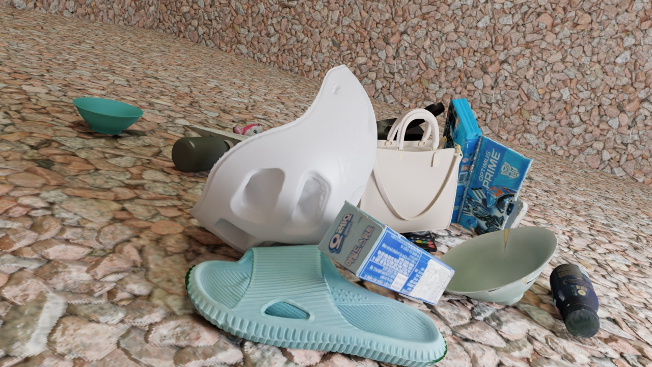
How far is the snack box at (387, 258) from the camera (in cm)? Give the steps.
Opposite edges: (330, 225), (442, 294)
Physical size ≈ 14.4 cm
Apparent size = √((442 − 330)² + (294 − 225)²) = 132 px
Focal length ≈ 470 px
Distance = focal length × physical size / apparent size = 470 × 14.4 / 132 = 51.3 cm
